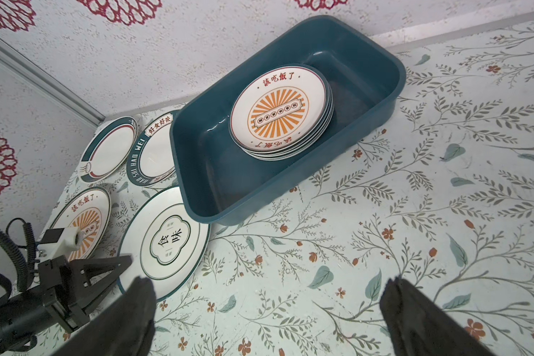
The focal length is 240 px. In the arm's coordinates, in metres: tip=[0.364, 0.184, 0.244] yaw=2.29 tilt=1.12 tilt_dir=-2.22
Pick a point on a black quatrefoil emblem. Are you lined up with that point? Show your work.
Black quatrefoil emblem: pixel (171, 240)
Spot straight below the gripper: (354, 320)
Offset right in the picture: about -0.280 m
Offset up in the picture: about 0.113 m
Picture right, in the arm's axes = (cos(yaw), sin(yaw)) = (cos(2.29), sin(2.29)) = (-0.659, 0.752)
Picture up, in the arm's axes = (-sin(yaw), cos(yaw)) = (-0.752, -0.659)
Move = offset right * picture right + offset up * picture up = -0.280 * (-0.659, 0.752) + 0.113 * (-0.752, -0.659) = (0.100, -0.285) m
New position = tip + move = (0.364, 0.184) + (0.100, -0.285) = (0.464, -0.101) m
Length of the move = sqrt(0.100^2 + (-0.285)^2) = 0.302 m
Lined up (within 0.02 m)? 0.302 >= 0.02, so no
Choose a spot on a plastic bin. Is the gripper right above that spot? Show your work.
Plastic bin: pixel (216, 169)
Spot straight below the gripper: (354, 320)
Offset right in the picture: about -0.201 m
Offset up in the picture: about 0.223 m
Picture right, in the arm's axes = (cos(yaw), sin(yaw)) = (cos(2.29), sin(2.29)) = (-0.659, 0.752)
Picture up, in the arm's axes = (-sin(yaw), cos(yaw)) = (-0.752, -0.659)
Move = offset right * picture right + offset up * picture up = -0.201 * (-0.659, 0.752) + 0.223 * (-0.752, -0.659) = (-0.035, -0.298) m
New position = tip + move = (0.364, 0.184) + (-0.035, -0.298) = (0.329, -0.114) m
Length of the move = sqrt((-0.035)^2 + (-0.298)^2) = 0.300 m
Lined up (within 0.02 m)? 0.300 >= 0.02, so no
